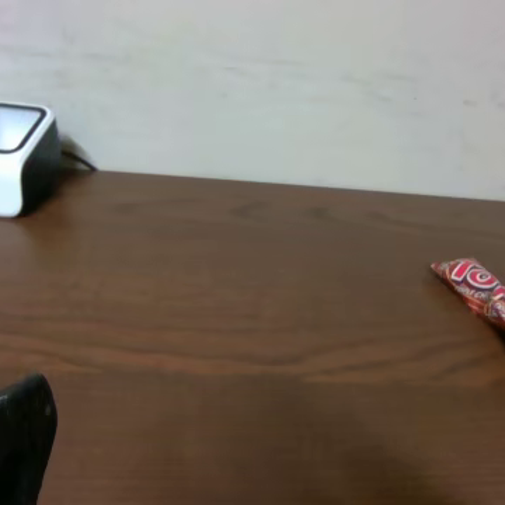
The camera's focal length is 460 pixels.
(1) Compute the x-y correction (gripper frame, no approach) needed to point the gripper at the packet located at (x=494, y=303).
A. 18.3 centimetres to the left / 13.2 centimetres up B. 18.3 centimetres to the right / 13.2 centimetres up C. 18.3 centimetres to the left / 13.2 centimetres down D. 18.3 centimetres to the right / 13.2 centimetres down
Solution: D
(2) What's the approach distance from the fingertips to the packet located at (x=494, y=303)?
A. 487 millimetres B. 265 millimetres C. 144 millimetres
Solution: B
